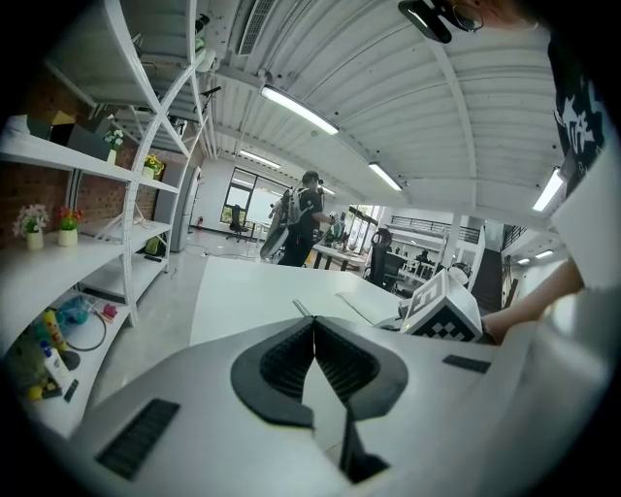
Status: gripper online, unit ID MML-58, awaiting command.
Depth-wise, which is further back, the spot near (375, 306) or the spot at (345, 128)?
the spot at (345, 128)
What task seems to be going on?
Handling a marked box at a table
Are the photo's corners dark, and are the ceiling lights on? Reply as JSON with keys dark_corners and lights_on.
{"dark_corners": true, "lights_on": true}
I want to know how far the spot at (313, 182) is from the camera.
161 centimetres
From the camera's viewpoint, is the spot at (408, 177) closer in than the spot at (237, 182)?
yes
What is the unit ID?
MML-58
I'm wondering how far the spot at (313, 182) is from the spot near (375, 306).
149 centimetres
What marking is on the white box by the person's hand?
It has a black-and-white checkered, code-like pattern.
